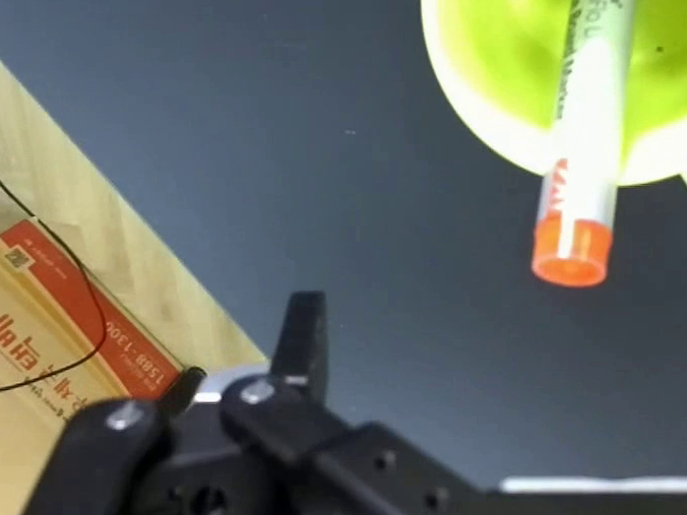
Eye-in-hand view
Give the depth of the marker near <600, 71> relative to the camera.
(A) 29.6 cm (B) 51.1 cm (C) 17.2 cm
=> C
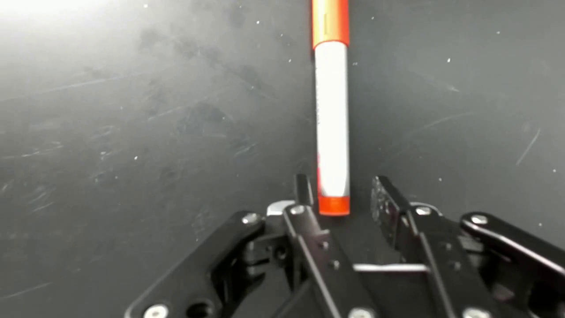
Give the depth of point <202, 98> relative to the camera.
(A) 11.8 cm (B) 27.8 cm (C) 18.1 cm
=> C
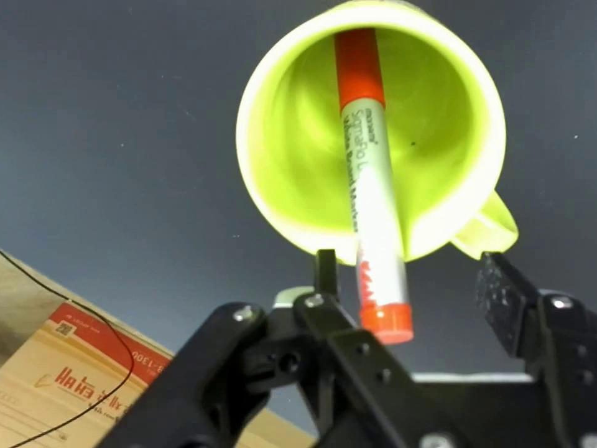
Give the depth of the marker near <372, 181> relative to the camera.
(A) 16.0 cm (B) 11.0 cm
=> A
